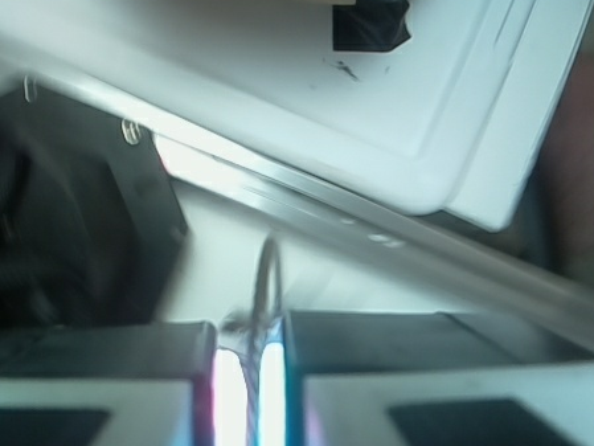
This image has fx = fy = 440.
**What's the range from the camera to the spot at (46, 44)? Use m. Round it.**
About 0.21 metres

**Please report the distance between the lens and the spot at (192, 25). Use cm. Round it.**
About 22 centimetres

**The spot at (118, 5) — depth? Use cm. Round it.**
About 22 centimetres

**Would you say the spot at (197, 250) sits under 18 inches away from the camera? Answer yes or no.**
Yes

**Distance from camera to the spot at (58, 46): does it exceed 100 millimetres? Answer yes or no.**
Yes

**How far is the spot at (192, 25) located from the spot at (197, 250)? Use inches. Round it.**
About 5 inches

